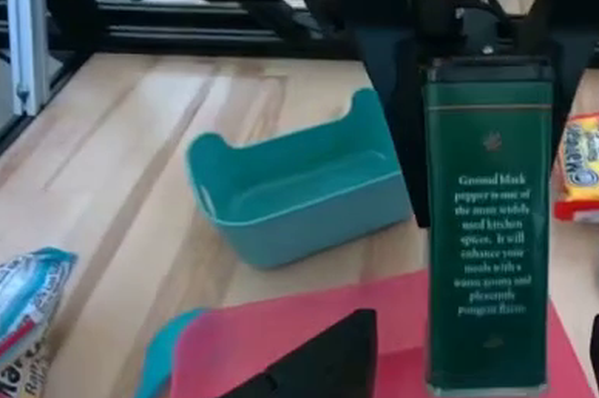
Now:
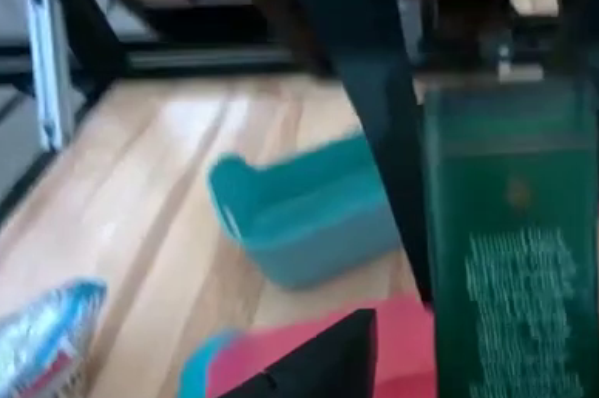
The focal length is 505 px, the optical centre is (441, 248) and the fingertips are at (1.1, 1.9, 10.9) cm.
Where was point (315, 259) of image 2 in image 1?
[289, 242]
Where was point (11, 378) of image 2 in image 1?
out of view
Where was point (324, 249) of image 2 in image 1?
[299, 232]
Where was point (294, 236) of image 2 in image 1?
[269, 218]
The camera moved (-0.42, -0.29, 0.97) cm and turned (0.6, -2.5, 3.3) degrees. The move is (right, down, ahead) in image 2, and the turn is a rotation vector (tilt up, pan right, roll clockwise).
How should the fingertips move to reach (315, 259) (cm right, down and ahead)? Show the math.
Same point in image 1: (289, 242)
Lens distortion: small
Corrected for the turn = (289, 242) rotated by (-0.6, 2.5, -3.3) degrees = (313, 255)
Parallax in y = 255 - 259 = -4 px, too small to triangulate
Estimated depth ≈ 32.5 cm
Right of the camera = (x - centre x) · depth / focal length = (315 - 441) · 32.5 / 505 = -8.1 cm
Down from the camera = (y - centre y) · depth / focal length = (259 - 248) · 32.5 / 505 = 0.7 cm
Offset = (right, down, depth) - fingertips = (-8.1, 0.7, 32.5) - (1.1, 1.9, 10.9) = (-9.2, -1.2, 21.6) cm
If I closed now, would that point be between the fingertips? no
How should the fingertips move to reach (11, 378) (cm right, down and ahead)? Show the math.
Same point in image 1: out of view, so can't triangulate
Estimated depth ≈ 24.0 cm
Right of the camera ≈ -20.7 cm
Down from the camera ≈ 6.3 cm
Offset = (right, down, depth) - fingertips = (-20.7, 6.3, 24.0) - (1.1, 1.9, 10.9) = (-21.8, 4.4, 13.1) cm
If I closed now, would that point be between the fingertips? no
